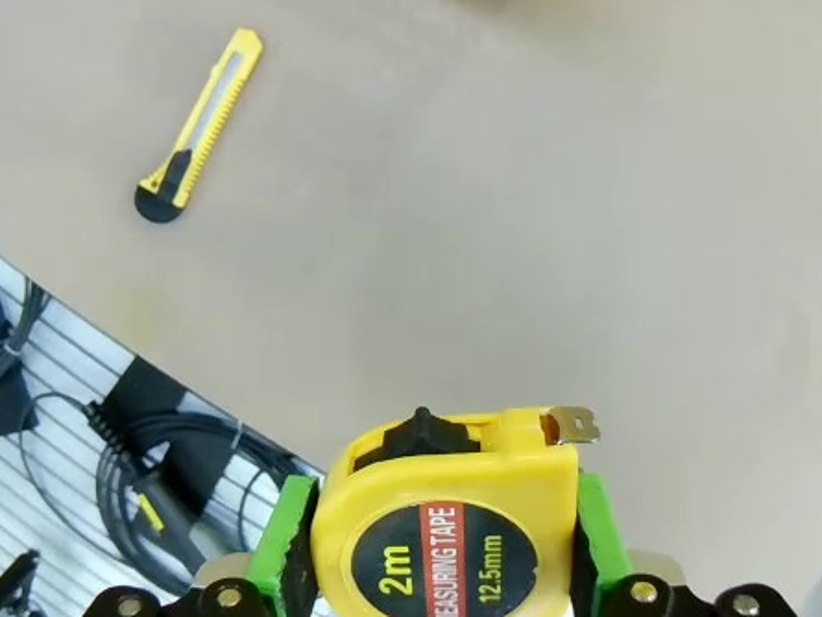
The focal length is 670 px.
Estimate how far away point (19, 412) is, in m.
0.603
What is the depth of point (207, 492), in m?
0.611
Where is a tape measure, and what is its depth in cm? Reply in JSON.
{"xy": [446, 516], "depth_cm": 11.7}
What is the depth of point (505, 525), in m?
0.118
